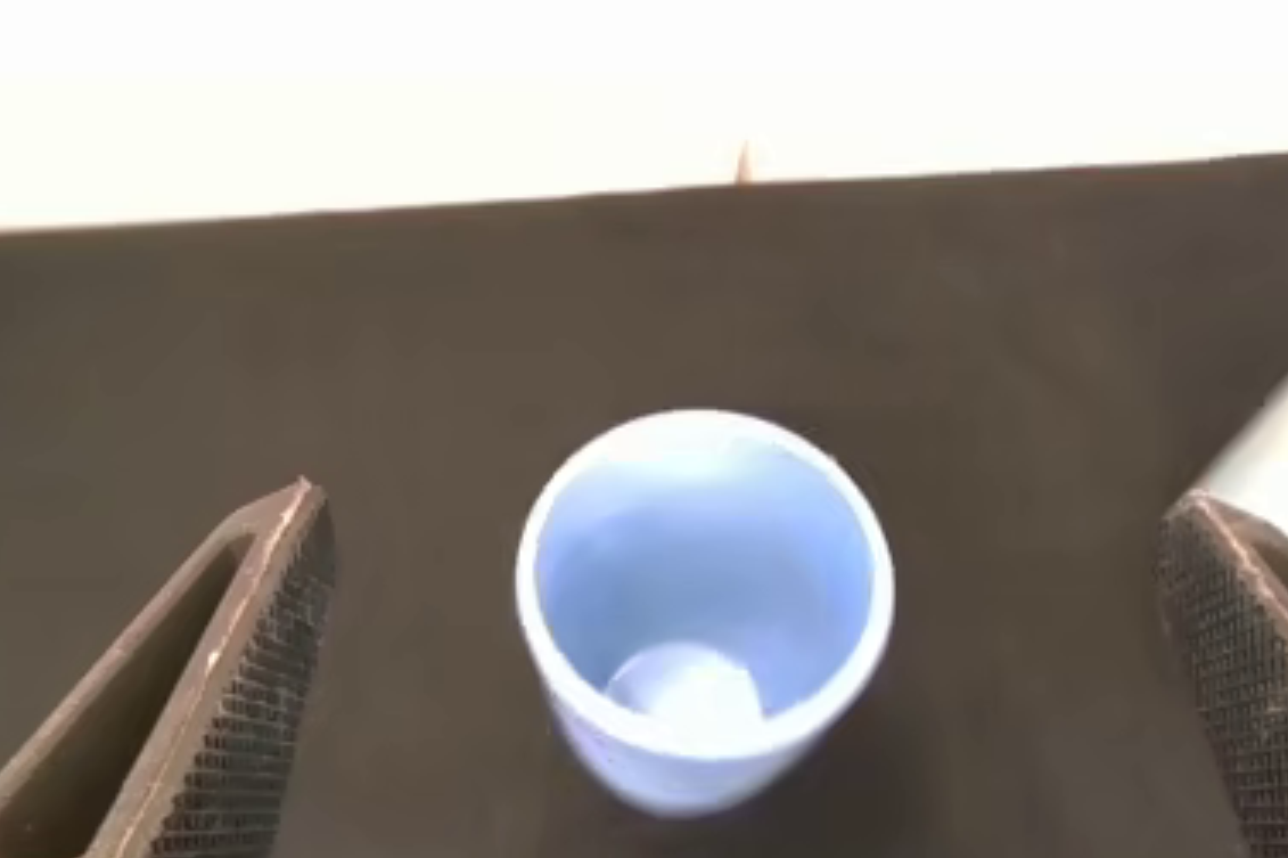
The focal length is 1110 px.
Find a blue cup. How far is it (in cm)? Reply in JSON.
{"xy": [705, 610], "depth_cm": 30.9}
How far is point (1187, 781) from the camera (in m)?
0.311
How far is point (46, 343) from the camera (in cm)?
38.2
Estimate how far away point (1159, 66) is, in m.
0.395
